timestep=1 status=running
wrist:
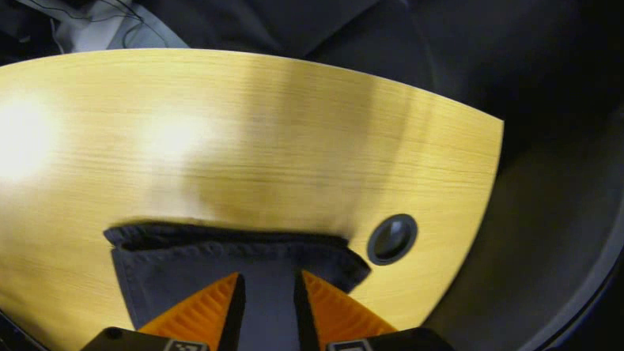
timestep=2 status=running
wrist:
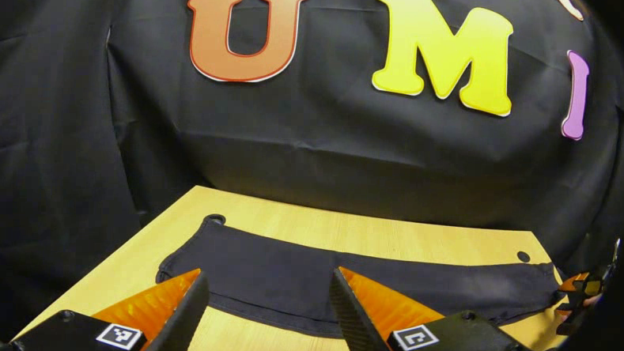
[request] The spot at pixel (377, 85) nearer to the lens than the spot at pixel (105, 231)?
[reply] yes
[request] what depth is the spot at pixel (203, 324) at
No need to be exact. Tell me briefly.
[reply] Measured from the camera, the spot at pixel (203, 324) is 29 centimetres away.
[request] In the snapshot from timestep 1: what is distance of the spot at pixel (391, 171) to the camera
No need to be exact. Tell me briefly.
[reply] The range from the camera to the spot at pixel (391, 171) is 22 centimetres.
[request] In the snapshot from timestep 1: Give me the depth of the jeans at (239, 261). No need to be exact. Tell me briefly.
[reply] The camera is separated from the jeans at (239, 261) by 19 centimetres.
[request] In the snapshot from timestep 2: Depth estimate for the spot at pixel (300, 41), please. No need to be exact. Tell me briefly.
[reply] The z-distance from the camera to the spot at pixel (300, 41) is 49 centimetres.
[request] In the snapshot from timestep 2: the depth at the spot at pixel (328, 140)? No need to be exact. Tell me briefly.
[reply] Along the camera's viewing axis, the spot at pixel (328, 140) is 57 centimetres out.
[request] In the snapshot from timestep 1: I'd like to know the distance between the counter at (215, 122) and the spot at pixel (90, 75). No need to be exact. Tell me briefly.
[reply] The counter at (215, 122) and the spot at pixel (90, 75) sit about 12 centimetres from each other.
